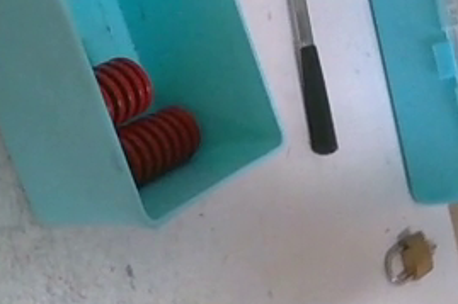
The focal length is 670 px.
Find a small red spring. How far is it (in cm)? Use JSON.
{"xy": [160, 141], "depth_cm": 31.7}
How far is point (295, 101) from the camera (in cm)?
48.7
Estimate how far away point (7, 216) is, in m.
0.279
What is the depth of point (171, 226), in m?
0.357
